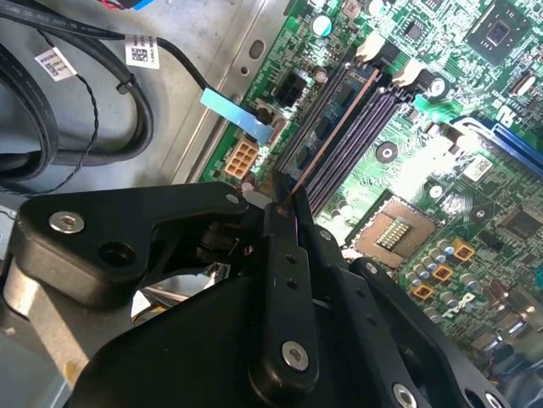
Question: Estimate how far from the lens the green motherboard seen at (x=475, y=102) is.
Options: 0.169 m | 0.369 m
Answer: 0.169 m

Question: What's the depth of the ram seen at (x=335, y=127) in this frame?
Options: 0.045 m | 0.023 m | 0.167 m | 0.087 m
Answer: 0.167 m

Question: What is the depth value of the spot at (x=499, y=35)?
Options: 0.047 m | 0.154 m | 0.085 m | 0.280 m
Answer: 0.154 m

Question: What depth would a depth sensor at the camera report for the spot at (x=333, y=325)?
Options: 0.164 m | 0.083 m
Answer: 0.083 m

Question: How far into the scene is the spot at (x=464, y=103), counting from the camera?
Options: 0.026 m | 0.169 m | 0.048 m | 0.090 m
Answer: 0.169 m

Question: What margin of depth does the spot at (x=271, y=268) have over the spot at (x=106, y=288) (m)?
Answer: 0.020 m

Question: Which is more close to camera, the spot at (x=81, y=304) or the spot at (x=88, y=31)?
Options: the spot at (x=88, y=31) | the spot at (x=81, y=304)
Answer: the spot at (x=81, y=304)

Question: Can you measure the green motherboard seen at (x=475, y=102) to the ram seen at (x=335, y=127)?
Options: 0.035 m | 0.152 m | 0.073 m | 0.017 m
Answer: 0.073 m

